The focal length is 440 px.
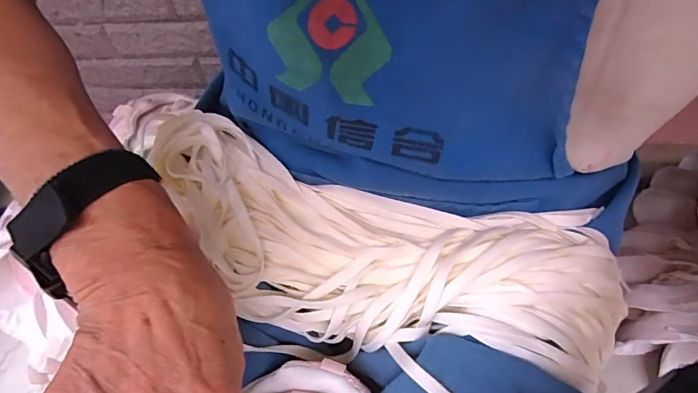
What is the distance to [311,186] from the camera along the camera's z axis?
0.313m

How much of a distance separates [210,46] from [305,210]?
481 millimetres

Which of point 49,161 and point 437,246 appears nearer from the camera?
point 49,161

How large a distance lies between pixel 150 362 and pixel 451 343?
171 mm

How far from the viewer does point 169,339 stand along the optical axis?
0.187 m

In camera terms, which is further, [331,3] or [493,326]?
[493,326]

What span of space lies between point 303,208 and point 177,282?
12.1cm

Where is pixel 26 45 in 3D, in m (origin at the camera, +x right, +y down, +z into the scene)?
(-0.161, -0.075, 0.222)

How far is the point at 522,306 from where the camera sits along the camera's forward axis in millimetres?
285

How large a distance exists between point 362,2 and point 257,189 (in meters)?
0.152

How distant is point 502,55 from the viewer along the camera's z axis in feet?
0.686

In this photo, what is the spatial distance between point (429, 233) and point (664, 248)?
521 millimetres

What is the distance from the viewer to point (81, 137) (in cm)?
21.5

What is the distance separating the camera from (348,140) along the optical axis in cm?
26.4

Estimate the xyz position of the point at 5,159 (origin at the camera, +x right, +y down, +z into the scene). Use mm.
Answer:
(-154, -17, 202)

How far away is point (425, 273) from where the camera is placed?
0.940 feet

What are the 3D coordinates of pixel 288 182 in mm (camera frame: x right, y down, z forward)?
(-42, -10, 315)

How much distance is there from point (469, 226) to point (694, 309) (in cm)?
41.1

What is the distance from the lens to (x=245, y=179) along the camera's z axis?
1.040ft

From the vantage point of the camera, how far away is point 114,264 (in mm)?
195

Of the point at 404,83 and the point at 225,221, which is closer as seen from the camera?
the point at 404,83

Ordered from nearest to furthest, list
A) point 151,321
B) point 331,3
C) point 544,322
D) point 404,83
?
point 151,321
point 331,3
point 404,83
point 544,322

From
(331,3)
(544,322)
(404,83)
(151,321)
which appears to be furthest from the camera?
(544,322)
